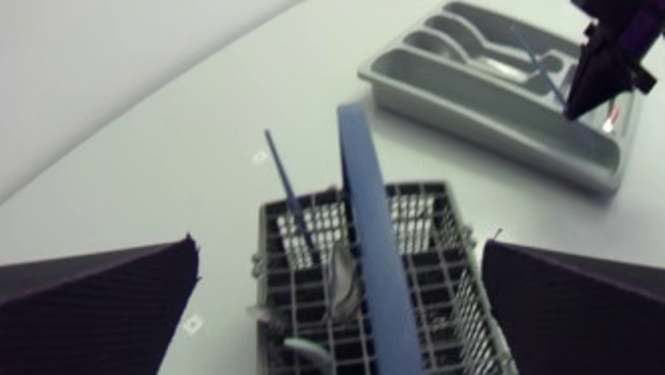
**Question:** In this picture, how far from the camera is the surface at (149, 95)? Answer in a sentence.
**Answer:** It's about 0.717 metres away.

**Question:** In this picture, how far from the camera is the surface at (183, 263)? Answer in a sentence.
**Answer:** It's about 0.098 metres away.

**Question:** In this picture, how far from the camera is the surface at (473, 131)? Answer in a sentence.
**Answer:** It's about 0.523 metres away.

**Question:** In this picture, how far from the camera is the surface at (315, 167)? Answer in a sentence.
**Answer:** It's about 0.544 metres away.

